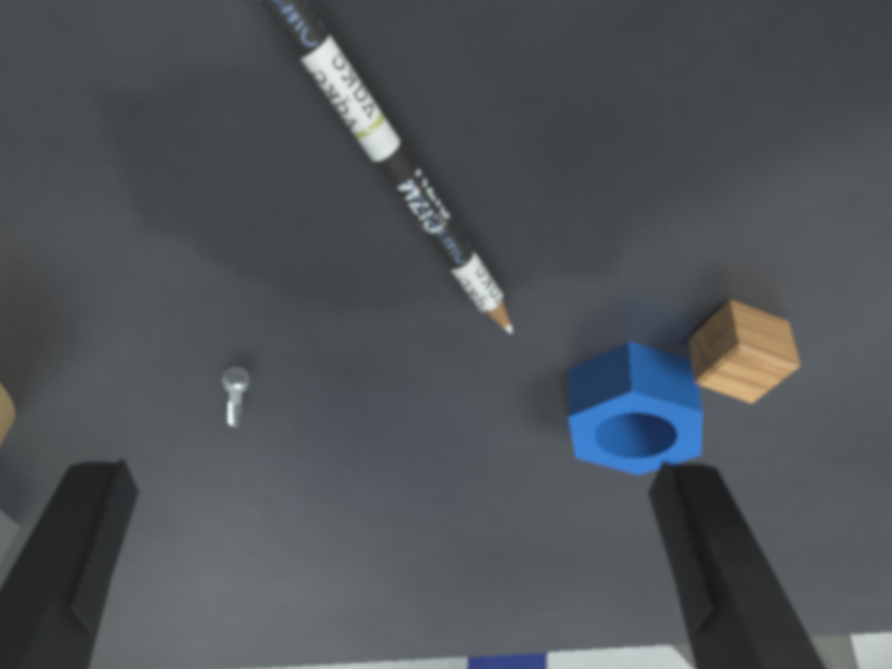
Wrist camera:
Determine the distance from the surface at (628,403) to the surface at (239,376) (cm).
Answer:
14
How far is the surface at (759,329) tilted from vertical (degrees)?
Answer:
0
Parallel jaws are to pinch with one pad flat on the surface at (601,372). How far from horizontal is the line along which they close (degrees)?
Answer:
0
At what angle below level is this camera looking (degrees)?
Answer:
43
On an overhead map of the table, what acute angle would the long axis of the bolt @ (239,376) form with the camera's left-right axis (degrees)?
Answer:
75
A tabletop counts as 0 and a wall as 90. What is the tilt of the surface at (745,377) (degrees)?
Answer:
0
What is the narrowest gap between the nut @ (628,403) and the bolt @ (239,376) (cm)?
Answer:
11
